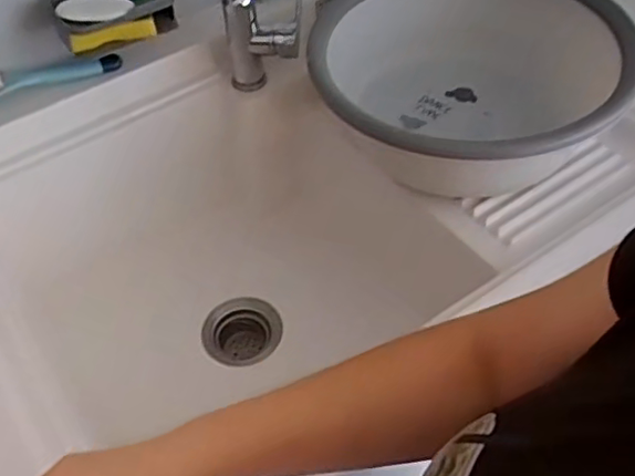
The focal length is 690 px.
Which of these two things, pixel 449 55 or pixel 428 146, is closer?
pixel 428 146

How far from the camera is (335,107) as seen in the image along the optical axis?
0.727 m

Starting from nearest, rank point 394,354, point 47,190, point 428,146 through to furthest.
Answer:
1. point 394,354
2. point 428,146
3. point 47,190

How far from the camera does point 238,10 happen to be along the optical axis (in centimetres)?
83.5

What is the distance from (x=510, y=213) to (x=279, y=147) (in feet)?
1.099

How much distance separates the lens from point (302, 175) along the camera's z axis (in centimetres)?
97.7

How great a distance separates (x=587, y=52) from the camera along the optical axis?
0.850 meters

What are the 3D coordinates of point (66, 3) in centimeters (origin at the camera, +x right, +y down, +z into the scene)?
(-28.4, -26.5, 78.0)

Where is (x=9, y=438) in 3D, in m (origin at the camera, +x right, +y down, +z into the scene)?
(-0.262, 0.171, 0.584)

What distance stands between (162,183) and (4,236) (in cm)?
21.0

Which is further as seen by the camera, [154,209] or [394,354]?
[154,209]

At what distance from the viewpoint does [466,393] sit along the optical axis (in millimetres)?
415

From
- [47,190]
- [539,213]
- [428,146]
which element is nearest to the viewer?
[428,146]

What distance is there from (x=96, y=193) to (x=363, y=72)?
383mm

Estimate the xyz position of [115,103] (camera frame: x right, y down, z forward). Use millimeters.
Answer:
(-258, -172, 878)

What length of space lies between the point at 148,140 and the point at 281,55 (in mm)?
209

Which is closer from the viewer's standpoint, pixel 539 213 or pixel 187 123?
pixel 539 213

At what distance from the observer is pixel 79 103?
86.5 centimetres

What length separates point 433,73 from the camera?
2.925ft

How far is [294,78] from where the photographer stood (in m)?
0.903

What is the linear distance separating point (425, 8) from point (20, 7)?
490mm

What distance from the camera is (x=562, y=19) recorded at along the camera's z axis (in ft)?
2.788

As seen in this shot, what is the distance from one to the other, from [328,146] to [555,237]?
1.134 feet
